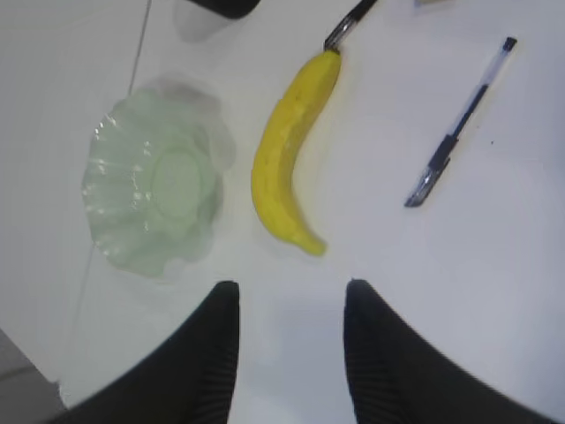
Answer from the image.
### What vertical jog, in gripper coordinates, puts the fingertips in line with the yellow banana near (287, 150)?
down: 3.4 cm

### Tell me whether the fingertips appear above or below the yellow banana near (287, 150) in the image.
below

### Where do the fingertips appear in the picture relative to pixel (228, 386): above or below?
above

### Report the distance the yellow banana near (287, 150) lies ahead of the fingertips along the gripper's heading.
30.3 cm

